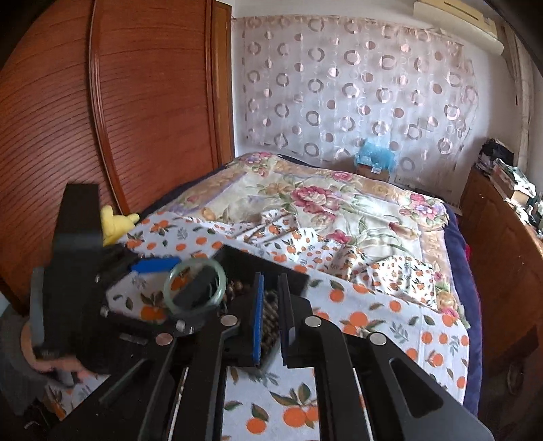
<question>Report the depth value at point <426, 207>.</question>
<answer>0.969 metres</answer>
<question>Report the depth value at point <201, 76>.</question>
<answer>0.915 metres</answer>
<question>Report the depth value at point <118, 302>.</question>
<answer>0.259 metres</answer>
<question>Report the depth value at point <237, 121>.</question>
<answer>2.082 metres</answer>
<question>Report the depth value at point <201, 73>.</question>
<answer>0.896 metres</answer>
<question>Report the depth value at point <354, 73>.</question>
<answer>1.311 metres</answer>
